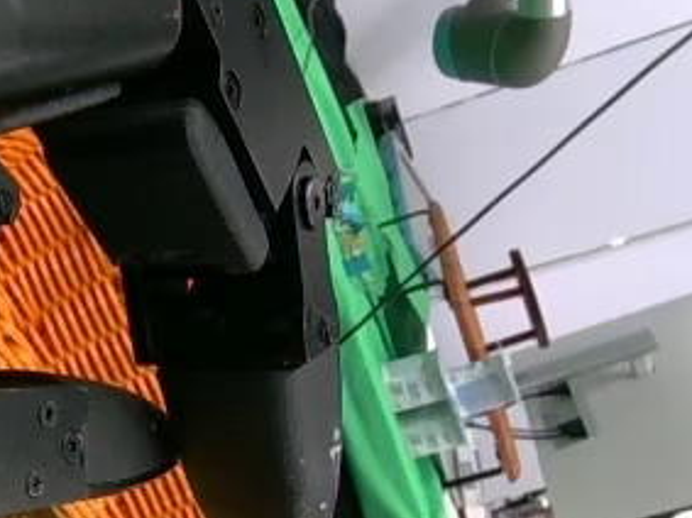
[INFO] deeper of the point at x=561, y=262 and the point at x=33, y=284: the point at x=561, y=262
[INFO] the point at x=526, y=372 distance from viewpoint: 5.1 feet
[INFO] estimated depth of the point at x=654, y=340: 4.9 feet
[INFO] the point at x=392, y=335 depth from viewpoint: 3.6 feet
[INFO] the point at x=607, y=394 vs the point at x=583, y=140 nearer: the point at x=607, y=394
